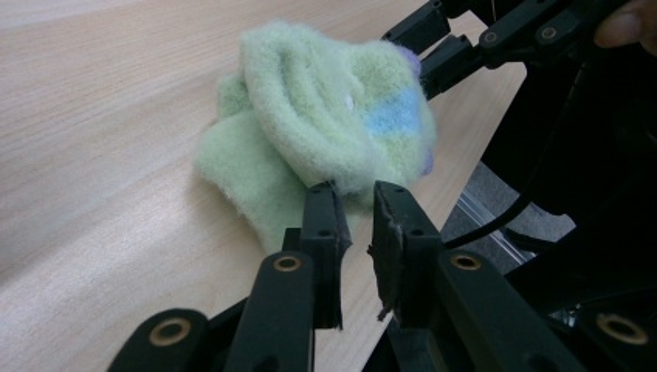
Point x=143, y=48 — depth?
15.3 cm

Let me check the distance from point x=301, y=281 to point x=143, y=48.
14.5 cm

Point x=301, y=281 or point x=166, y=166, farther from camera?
Point x=166, y=166

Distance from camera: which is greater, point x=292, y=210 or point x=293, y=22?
Point x=293, y=22

